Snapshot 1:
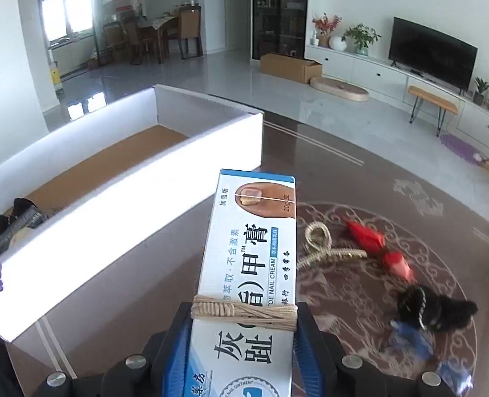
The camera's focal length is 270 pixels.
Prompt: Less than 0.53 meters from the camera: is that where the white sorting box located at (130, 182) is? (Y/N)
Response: Y

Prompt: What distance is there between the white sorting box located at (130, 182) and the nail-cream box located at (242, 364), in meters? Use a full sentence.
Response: distance from the white sorting box located at (130, 182) to the nail-cream box located at (242, 364) is roughly 0.25 meters

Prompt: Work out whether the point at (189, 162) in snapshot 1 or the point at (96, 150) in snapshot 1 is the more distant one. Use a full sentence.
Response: Given the point at (189, 162) in snapshot 1 and the point at (96, 150) in snapshot 1, the farther one from the lens is the point at (96, 150) in snapshot 1.

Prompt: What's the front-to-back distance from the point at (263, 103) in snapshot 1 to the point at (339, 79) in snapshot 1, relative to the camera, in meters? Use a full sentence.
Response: Compared with the point at (263, 103) in snapshot 1, the point at (339, 79) in snapshot 1 is farther from the lens by 0.42 meters.

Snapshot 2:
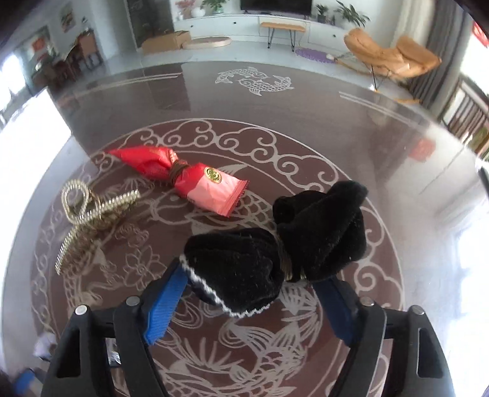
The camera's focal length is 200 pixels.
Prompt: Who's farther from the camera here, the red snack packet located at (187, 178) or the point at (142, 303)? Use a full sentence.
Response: Looking at the red snack packet located at (187, 178) and the point at (142, 303), the one further back is the red snack packet located at (187, 178).

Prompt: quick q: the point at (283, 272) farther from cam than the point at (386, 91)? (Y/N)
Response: N

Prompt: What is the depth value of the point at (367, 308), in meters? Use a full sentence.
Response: The range from the camera to the point at (367, 308) is 0.06 meters.

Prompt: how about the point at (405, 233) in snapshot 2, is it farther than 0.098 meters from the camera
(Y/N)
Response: Y

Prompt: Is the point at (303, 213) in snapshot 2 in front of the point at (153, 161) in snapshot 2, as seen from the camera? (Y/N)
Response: Y

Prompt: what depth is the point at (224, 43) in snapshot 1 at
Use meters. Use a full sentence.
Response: Along the camera's viewing axis, the point at (224, 43) in snapshot 1 is 4.06 meters out.

